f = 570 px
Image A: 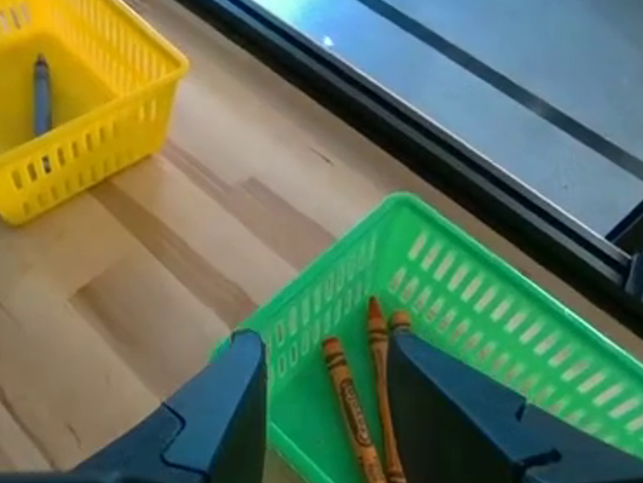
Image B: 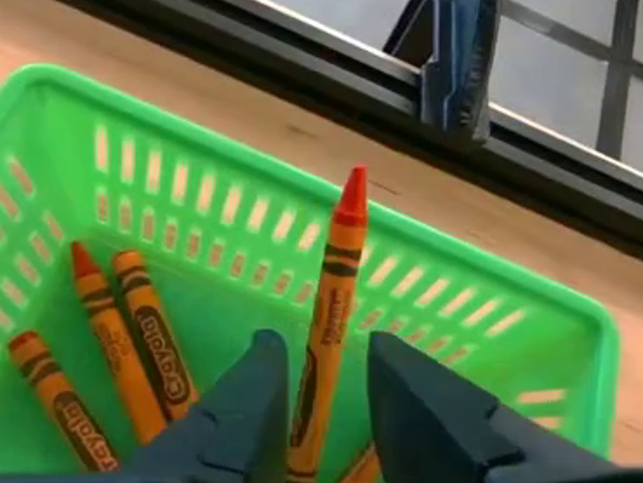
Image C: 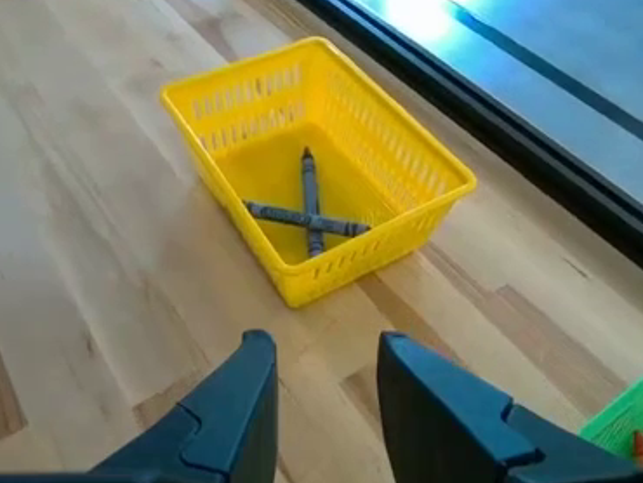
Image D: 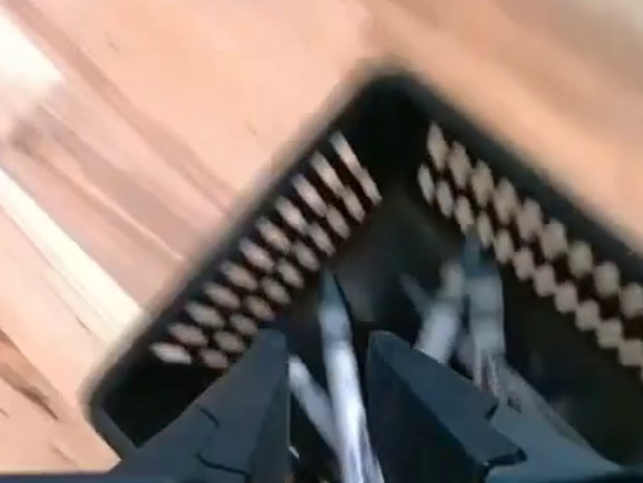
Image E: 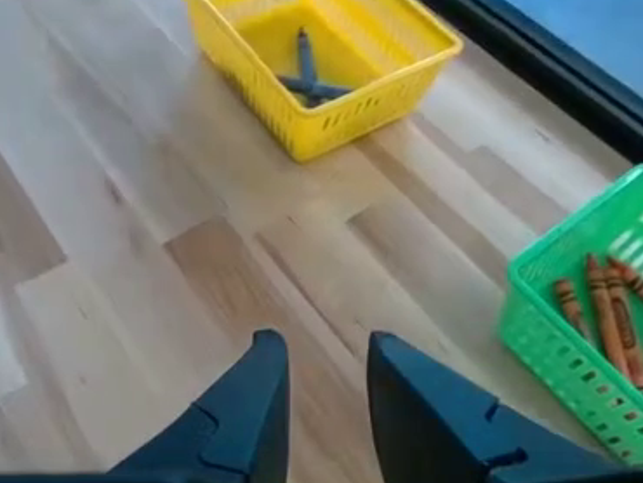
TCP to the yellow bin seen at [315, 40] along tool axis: 325 mm
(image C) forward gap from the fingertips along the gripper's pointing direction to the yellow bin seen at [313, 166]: 261 mm
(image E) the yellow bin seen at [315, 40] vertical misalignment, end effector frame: Up: 60 mm
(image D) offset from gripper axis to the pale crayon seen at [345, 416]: Right: 7 mm, down: 41 mm
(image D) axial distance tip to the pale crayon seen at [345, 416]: 37 mm
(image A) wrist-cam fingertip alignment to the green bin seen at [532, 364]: Right: 91 mm, down: 65 mm
